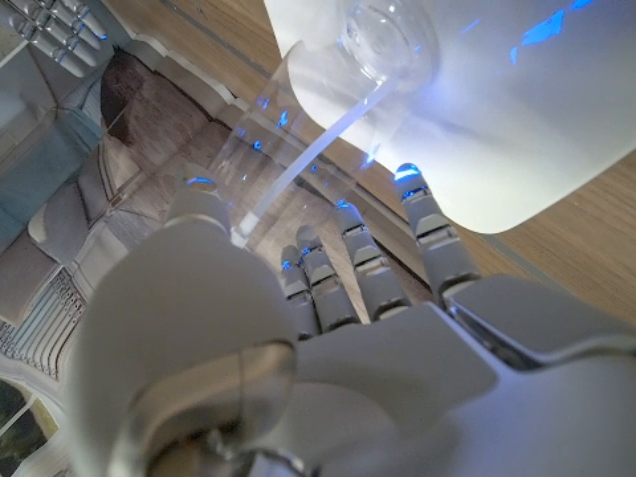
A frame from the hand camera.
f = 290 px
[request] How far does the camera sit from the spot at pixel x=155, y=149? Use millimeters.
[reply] 486 mm.
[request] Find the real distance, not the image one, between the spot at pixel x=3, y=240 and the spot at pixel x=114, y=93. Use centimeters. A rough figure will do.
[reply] 37 cm.
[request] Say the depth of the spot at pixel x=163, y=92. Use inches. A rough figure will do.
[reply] 21 in.
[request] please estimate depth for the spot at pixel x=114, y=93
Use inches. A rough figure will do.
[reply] 24 in.
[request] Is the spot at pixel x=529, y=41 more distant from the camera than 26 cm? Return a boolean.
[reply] False
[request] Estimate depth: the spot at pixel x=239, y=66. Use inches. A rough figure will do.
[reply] 15 in.
